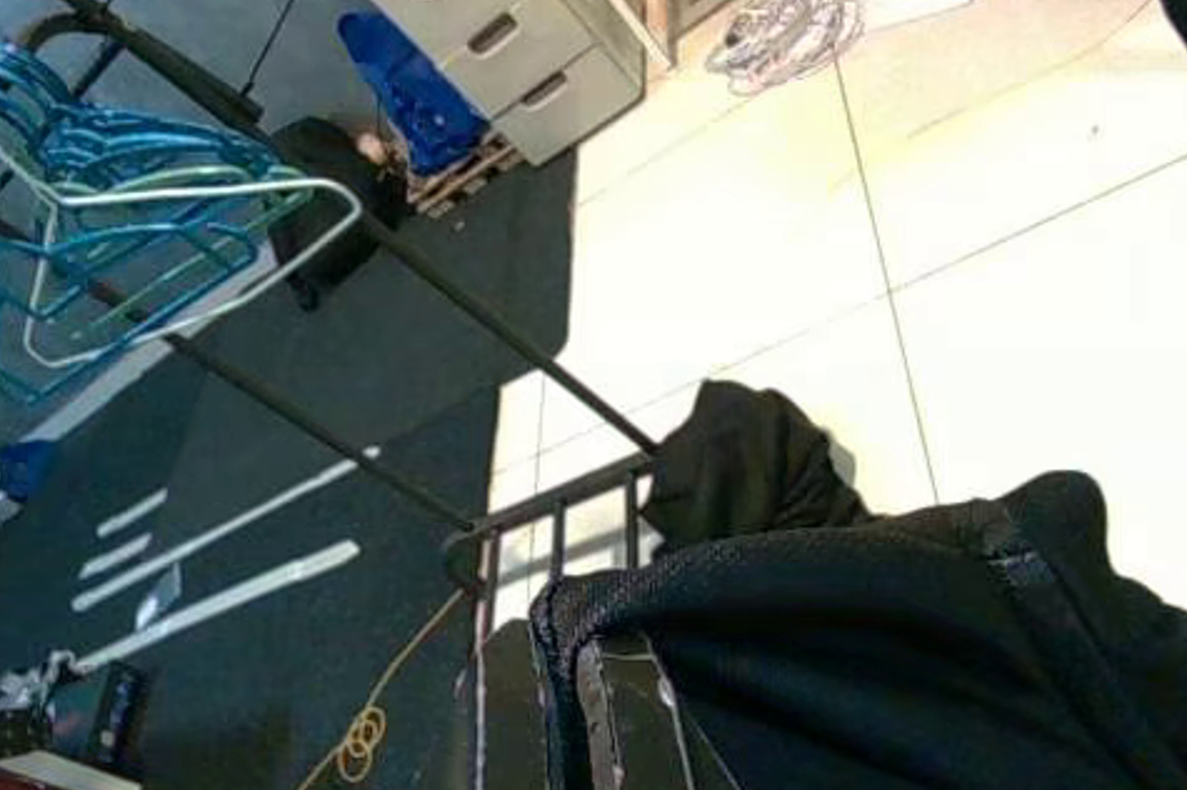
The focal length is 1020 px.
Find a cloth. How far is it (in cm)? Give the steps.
Position in the image: (748, 468)
Opposite edges: (654, 474), (829, 445)
Size in the image = √((829 − 654)² + (474 − 445)²) = 177 px
Real size ≈ 18.4 cm
Depth = focal length × real size / size in the image = 1020 × 18.4 / 177 = 106.0 cm
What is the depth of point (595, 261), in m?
1.650
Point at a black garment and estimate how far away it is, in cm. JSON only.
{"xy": [963, 653], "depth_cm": 12.3}
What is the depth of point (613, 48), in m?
1.770
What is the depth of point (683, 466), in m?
1.086
